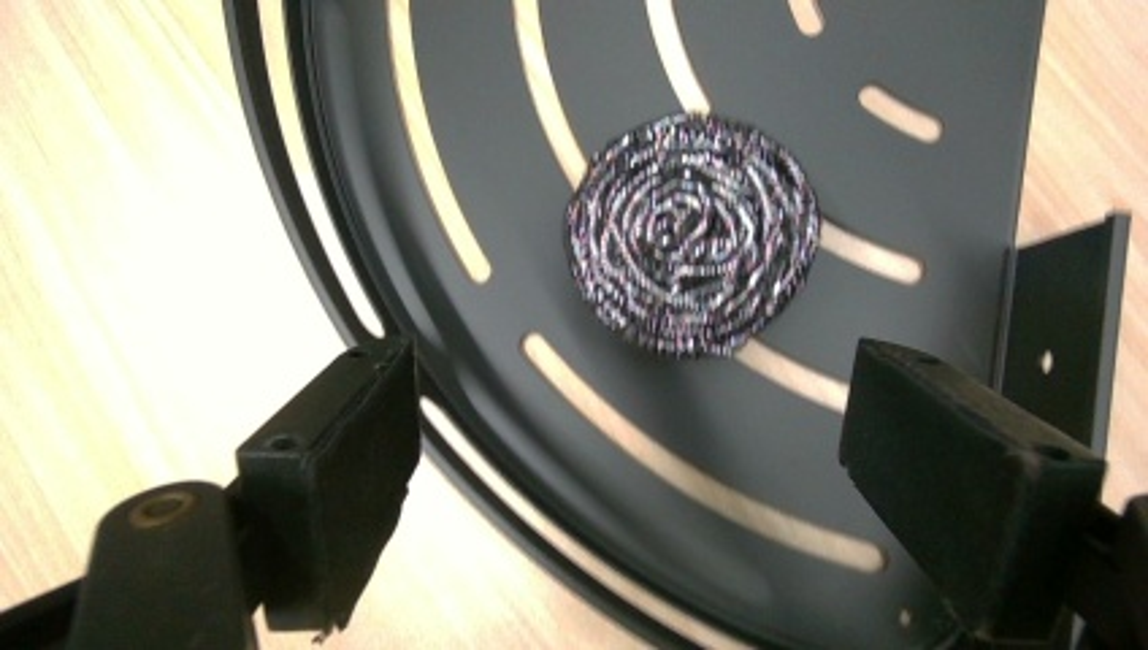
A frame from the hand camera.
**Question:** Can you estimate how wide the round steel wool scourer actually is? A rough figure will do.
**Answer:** 0.06 m

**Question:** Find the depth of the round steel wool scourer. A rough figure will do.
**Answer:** 0.14 m

